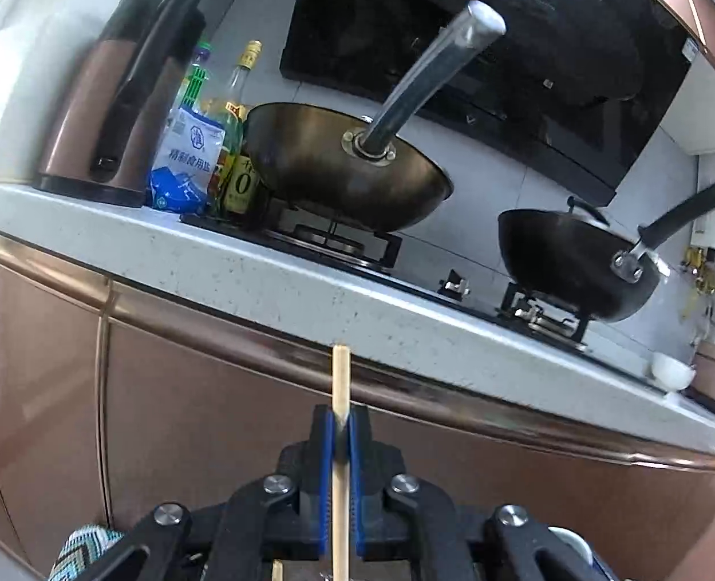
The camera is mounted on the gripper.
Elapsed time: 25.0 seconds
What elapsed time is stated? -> The stated elapsed time is 25.0 seconds.
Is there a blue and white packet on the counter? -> Yes, there is a blue and white packet on the counter.
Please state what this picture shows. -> The picture shows a kitchen counter with two woks on a gas stove, viewed from behind a black gripper holding a thin wooden stick.
Quick one: the steel handle at pixel (426, 76) or the point at pixel (340, 390), which is farther out from the camera? Tell me briefly. -> The more distant is the steel handle.
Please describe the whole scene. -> The scene is a kitchen seen at a tilt, with a pale speckled countertop above glossy brown cabinets. Two dark woks rest on a gas stove beneath a black range hood, with bottles, a blue and white packet and a brown and black appliance to the left. In the foreground, a black gripper with blue-edged jaws holds a thin pale wooden stick.
